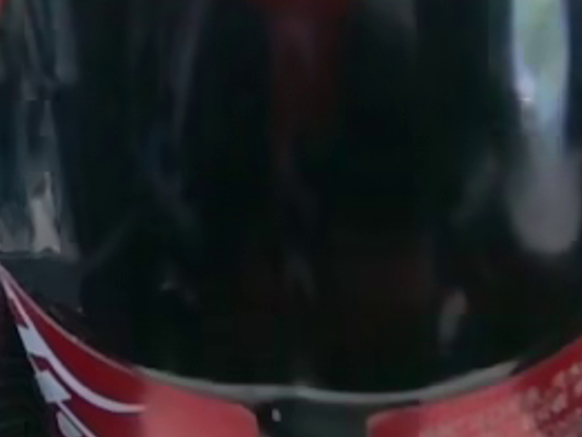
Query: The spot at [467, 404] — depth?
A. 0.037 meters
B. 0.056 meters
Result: B. 0.056 meters
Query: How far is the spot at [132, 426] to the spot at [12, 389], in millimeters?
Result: 14 millimeters
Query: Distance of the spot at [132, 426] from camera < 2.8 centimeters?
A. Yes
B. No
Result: B. No
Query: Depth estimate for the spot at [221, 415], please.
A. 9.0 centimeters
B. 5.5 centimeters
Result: B. 5.5 centimeters
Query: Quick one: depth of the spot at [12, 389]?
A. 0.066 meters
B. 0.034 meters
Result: A. 0.066 meters
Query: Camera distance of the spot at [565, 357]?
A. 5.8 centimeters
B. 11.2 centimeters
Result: A. 5.8 centimeters
